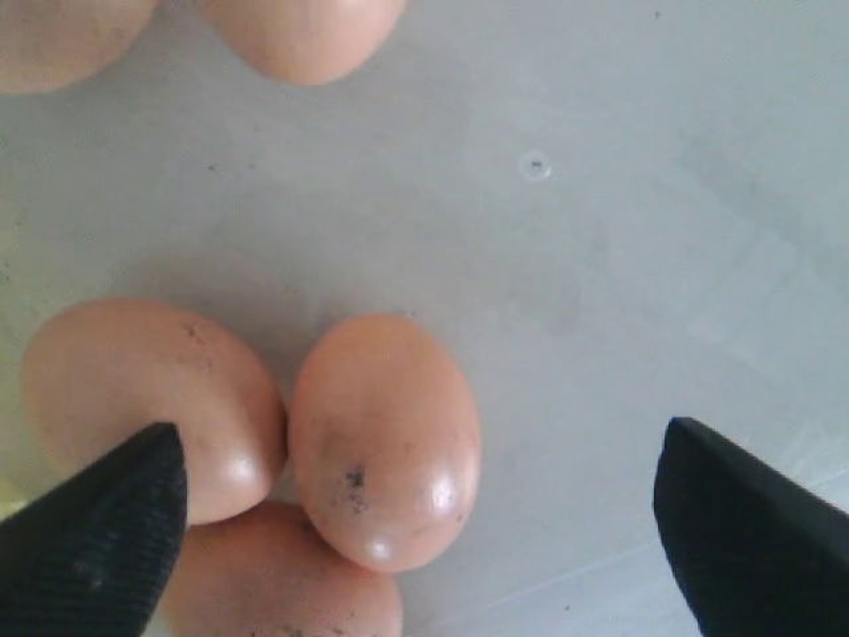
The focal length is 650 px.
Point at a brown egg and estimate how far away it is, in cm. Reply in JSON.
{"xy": [385, 427], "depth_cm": 12.5}
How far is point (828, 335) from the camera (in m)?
0.17
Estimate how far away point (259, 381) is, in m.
0.14
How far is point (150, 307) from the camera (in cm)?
13.6
